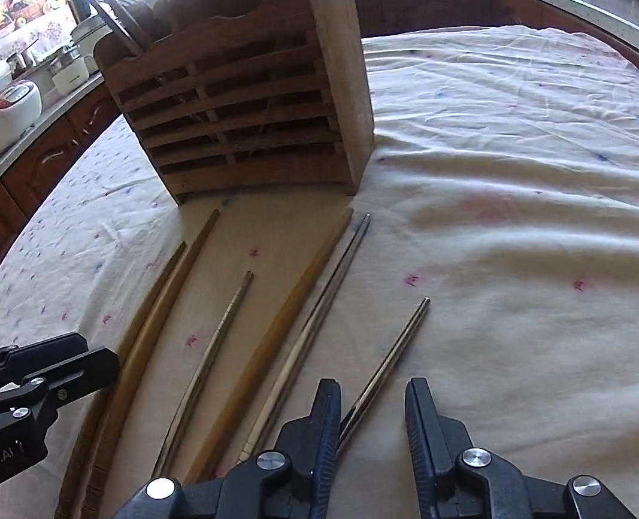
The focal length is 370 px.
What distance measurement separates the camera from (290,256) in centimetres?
18.5

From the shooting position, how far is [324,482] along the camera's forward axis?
0.072 meters

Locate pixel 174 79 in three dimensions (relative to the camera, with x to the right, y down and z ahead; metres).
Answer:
(-0.084, -0.102, 0.180)

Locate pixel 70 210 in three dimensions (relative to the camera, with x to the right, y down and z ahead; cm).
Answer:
(-27.6, -6.0, 33.7)

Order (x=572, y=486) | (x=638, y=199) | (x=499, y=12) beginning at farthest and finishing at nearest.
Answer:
(x=499, y=12) → (x=638, y=199) → (x=572, y=486)

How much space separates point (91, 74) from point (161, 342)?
1.765 metres

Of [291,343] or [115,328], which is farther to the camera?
[115,328]

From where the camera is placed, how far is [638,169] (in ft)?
0.536

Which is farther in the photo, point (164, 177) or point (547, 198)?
point (164, 177)

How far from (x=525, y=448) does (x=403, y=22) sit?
126.7 cm

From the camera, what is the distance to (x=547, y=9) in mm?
509

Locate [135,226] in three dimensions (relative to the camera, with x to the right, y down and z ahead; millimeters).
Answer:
(-141, -27, 255)

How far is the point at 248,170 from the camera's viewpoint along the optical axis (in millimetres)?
219

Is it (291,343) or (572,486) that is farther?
(291,343)

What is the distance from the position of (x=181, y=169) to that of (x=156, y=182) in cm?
8.1

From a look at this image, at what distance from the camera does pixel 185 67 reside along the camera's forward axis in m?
0.173

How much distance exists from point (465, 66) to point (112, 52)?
0.308m

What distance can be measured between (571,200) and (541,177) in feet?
0.081

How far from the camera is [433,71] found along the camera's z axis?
1.030ft

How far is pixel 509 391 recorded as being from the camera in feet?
0.361

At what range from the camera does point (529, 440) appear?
9.6 cm

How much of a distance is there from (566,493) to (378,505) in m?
0.064

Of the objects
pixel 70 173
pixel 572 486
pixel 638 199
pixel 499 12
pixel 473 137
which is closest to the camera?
pixel 572 486
